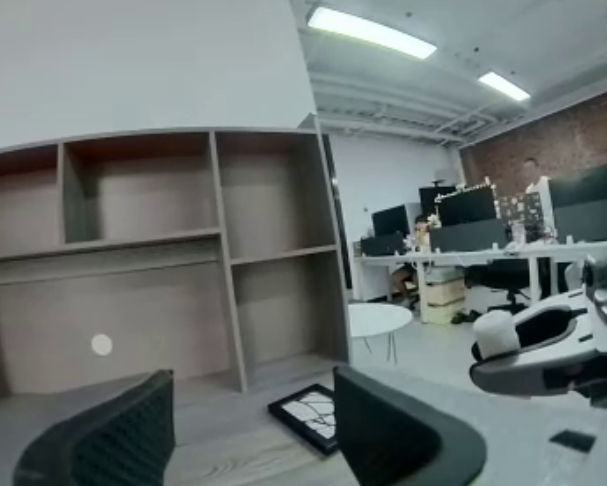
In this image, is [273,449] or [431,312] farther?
[431,312]

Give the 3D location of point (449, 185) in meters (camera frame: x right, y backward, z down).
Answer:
(2.823, -4.895, -1.080)

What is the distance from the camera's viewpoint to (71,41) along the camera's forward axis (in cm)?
45.5

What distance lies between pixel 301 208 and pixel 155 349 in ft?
1.667

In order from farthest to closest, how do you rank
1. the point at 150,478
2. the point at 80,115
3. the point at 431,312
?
the point at 431,312 > the point at 80,115 > the point at 150,478

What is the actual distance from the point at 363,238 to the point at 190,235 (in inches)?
135.86

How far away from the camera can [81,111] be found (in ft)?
1.562

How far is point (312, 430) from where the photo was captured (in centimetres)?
34.1

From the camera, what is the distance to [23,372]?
0.373 m

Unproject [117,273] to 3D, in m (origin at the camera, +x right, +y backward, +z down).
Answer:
(-0.411, -0.499, 0.070)

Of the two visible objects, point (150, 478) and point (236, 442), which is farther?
point (236, 442)

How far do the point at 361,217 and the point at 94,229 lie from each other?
3.862 metres

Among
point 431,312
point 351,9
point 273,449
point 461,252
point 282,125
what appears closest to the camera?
point 273,449

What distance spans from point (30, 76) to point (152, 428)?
895 mm

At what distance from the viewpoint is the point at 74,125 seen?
468mm

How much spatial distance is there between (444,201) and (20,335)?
9.986 feet

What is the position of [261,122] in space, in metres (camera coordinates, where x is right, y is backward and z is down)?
(-0.108, -0.686, -0.332)

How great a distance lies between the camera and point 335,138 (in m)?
4.007

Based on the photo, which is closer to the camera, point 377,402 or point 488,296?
point 377,402

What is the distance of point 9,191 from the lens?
389 mm

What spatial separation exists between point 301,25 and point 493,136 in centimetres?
436.5

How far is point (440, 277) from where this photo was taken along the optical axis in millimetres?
2712

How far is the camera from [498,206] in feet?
6.845
